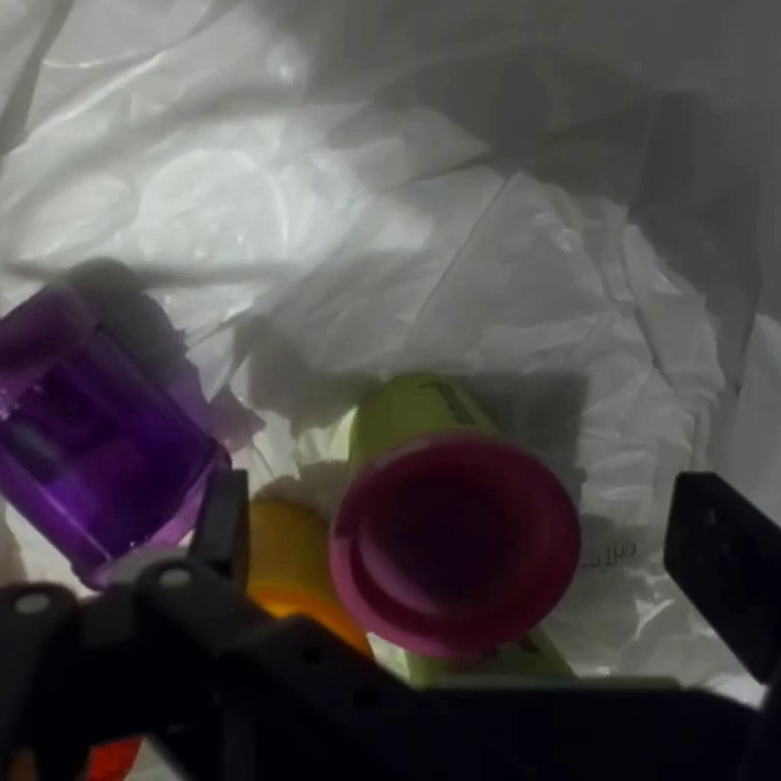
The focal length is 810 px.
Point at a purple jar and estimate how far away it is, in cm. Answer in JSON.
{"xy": [45, 408], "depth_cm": 16.5}
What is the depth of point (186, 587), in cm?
11.3
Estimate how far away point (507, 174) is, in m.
0.180
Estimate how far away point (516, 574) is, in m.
0.165
